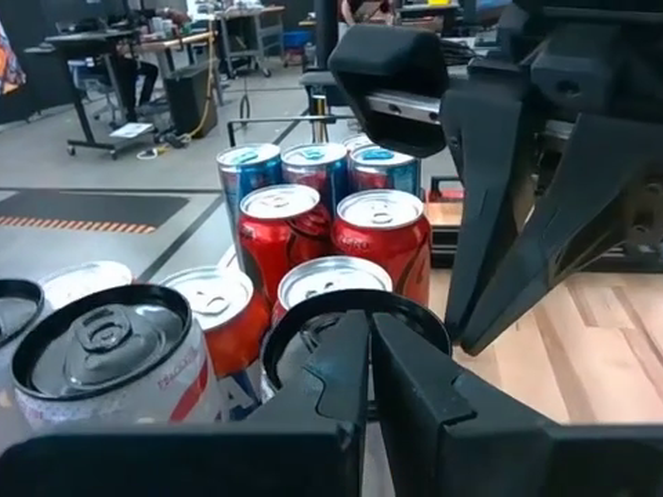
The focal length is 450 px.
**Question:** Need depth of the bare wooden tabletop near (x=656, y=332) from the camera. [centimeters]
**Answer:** Around 40.6cm.

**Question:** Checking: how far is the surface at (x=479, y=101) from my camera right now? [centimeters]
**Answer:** It's roughly 14.6cm from the lens.

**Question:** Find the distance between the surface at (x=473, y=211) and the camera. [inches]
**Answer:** That's 5.7in.

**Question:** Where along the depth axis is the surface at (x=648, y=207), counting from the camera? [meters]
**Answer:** It's 0.138m away.

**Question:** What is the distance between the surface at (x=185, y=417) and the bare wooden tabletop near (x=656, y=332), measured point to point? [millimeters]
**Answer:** My estimate is 435mm.

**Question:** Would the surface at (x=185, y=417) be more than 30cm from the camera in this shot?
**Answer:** no

